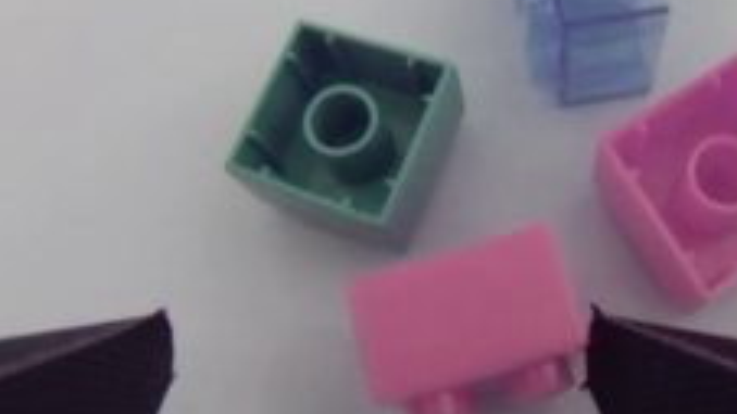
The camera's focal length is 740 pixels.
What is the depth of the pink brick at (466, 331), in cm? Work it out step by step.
Real size ≈ 3.2 cm
Endpoints: (360, 364), (579, 298)
Apparent size = sqrt((579 - 360)^2 + (364 - 298)^2) = 229 px
Depth = focal length * real size / apparent size = 740 * 3.2 / 229 = 10.3 cm
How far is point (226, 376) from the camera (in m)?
0.136
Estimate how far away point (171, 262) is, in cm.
14.7
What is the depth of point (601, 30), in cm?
11.8
